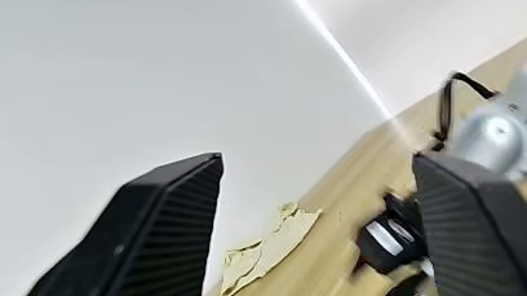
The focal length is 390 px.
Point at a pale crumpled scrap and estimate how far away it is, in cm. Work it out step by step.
Location: (268, 246)
Endpoints: (220, 285), (308, 212)
Size in the image = √((308 − 220)² + (285 − 212)²) = 114 px
Real size ≈ 20.7 cm
Depth = focal length × real size ÷ size in the image = 390 × 20.7 ÷ 114 = 70.8 cm
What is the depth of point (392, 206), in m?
0.303
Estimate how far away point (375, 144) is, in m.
0.912
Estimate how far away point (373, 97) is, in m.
1.045
